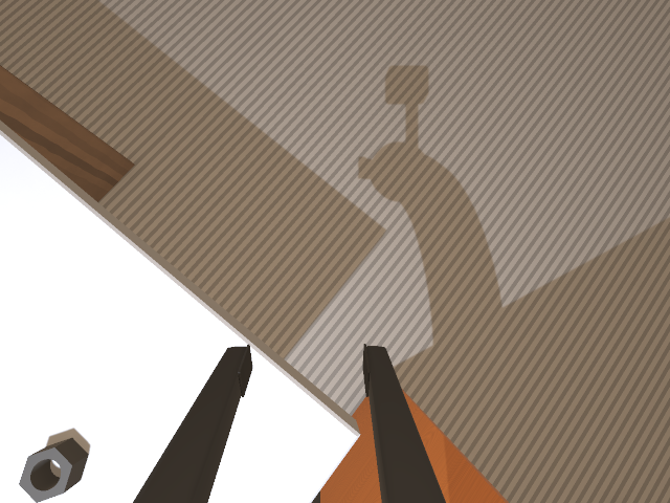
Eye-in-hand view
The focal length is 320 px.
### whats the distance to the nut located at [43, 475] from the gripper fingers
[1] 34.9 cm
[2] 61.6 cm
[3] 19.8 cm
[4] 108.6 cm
3

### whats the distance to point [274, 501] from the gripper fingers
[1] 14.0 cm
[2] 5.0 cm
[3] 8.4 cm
1

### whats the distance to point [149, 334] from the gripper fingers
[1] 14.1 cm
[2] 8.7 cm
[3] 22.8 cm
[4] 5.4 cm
1

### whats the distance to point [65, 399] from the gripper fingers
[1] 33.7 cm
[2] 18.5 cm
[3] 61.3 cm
2

